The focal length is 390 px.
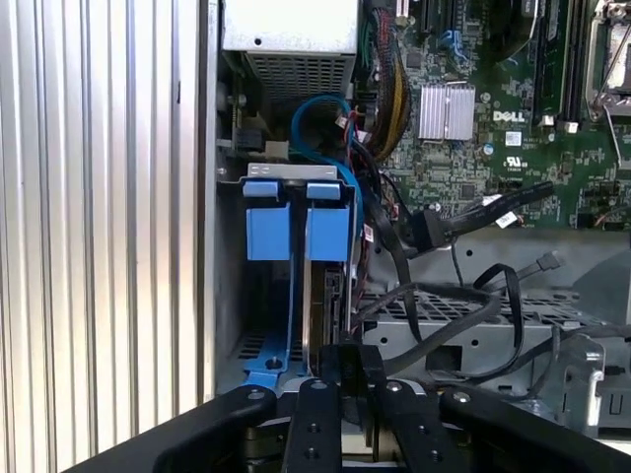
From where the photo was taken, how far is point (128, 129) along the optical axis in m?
0.345

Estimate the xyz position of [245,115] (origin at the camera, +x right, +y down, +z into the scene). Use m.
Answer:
(-0.040, -0.070, 0.215)

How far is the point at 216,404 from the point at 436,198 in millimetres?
268

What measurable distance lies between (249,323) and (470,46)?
284mm

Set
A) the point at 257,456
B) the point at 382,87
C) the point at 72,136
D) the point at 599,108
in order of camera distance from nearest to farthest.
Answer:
the point at 257,456 < the point at 382,87 < the point at 599,108 < the point at 72,136

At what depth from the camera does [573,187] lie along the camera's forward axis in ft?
1.070

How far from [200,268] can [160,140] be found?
210mm

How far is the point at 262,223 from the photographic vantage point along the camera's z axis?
0.195m

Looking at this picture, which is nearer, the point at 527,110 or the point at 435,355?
the point at 435,355

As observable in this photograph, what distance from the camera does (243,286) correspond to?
27.0 cm

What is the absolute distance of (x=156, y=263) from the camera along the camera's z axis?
0.357 metres

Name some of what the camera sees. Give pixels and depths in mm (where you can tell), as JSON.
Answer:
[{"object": "black disk wire", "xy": [434, 336]}, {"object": "perforated grey bracket", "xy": [453, 307], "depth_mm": 295}]

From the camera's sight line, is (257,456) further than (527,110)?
No

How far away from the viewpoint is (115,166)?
34.7cm

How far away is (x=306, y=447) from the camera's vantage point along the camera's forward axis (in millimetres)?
83

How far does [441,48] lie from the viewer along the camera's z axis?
1.032ft

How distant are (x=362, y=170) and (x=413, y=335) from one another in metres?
0.113

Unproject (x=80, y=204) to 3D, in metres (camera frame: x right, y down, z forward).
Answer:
(-0.213, -0.033, 0.349)
